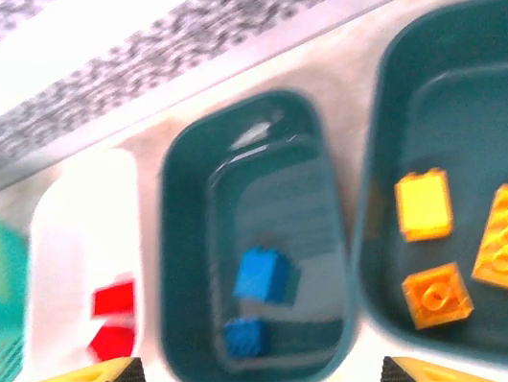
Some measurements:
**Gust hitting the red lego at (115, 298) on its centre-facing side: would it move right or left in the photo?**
Left.

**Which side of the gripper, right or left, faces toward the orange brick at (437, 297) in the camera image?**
Right.

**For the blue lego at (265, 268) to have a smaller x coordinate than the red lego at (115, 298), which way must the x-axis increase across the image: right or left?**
Left.

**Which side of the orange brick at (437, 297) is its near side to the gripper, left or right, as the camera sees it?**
Left.

